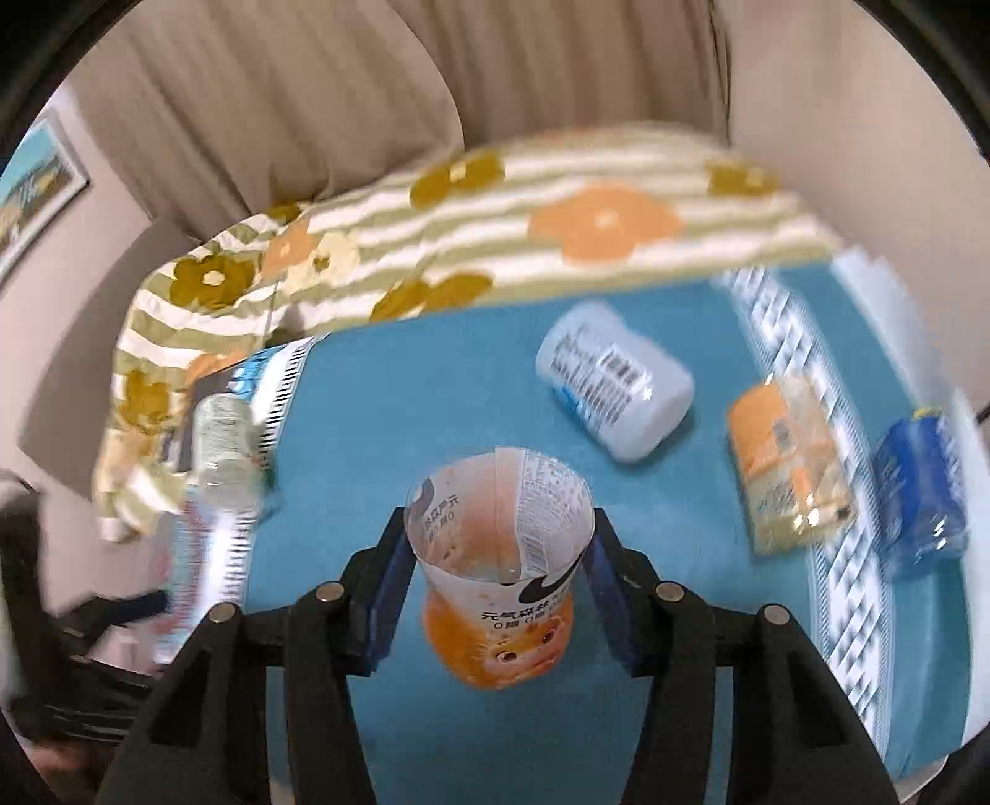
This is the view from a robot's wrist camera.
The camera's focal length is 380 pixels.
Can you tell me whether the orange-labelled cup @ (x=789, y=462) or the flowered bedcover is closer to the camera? The orange-labelled cup.
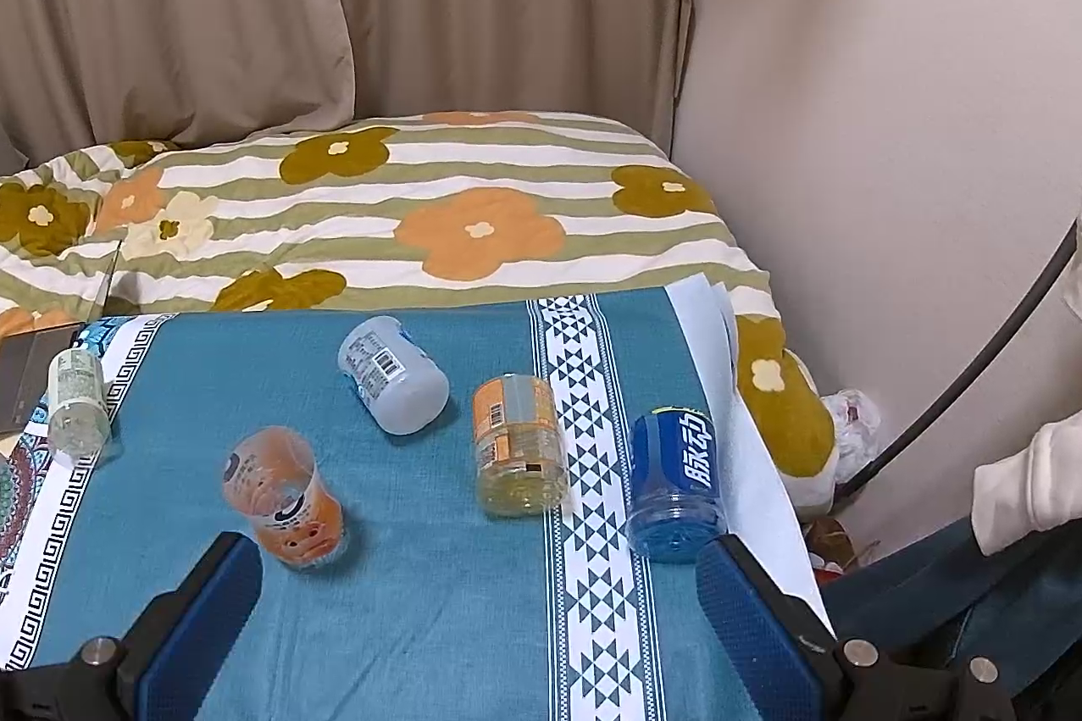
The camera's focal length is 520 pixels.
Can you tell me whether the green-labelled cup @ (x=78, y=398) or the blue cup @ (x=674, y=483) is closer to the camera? The blue cup.
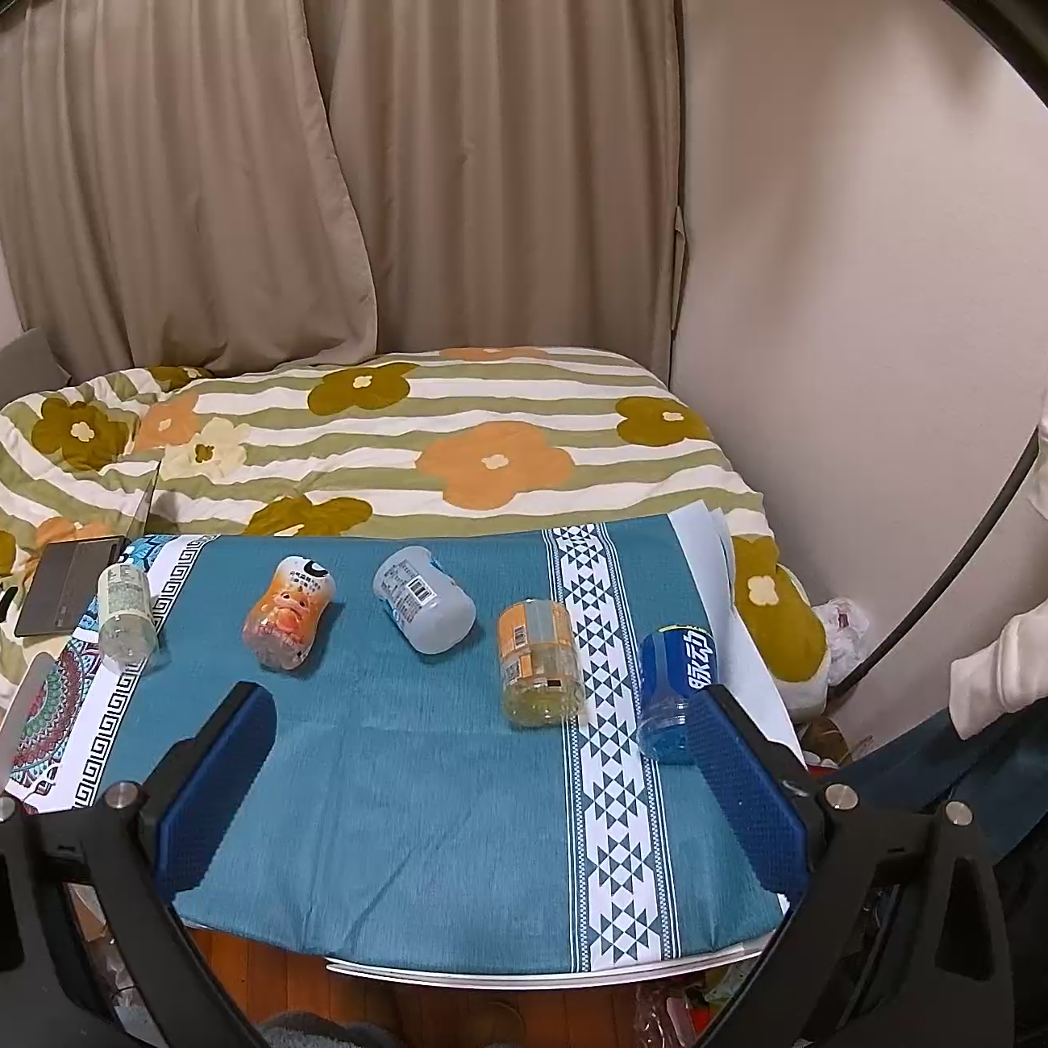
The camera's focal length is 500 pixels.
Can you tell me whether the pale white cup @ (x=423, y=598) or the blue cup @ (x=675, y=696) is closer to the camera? The blue cup.
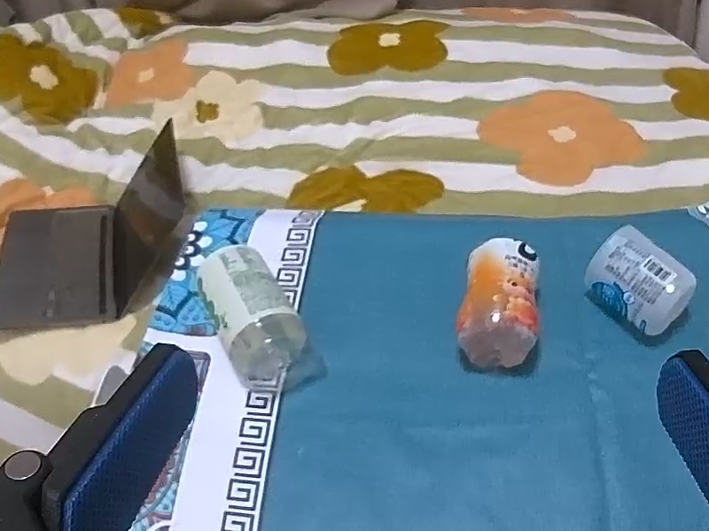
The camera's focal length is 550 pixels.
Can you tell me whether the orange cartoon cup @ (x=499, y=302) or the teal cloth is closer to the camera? The teal cloth.
